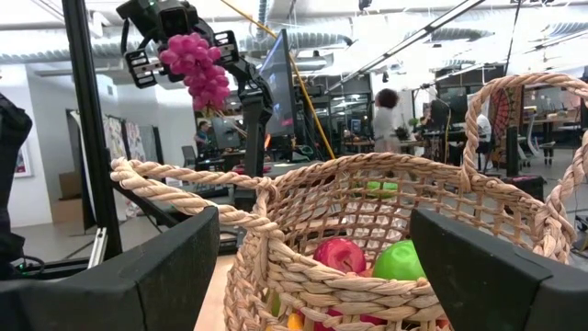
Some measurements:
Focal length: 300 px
[request] whats closer to the camera the surface at (345, 103) or the surface at (316, 29)
[reply] The surface at (316, 29) is nearer.
[request] whats closer to the camera the surface at (302, 203) or the surface at (339, 274)
[reply] The surface at (339, 274) is nearer.
[request] whats closer to the camera the surface at (164, 219) or the surface at (71, 299)
[reply] The surface at (71, 299) is nearer.
[request] What is the distance between the camera and the surface at (329, 122), in centimeters?
[reply] The depth is 570.7 cm.
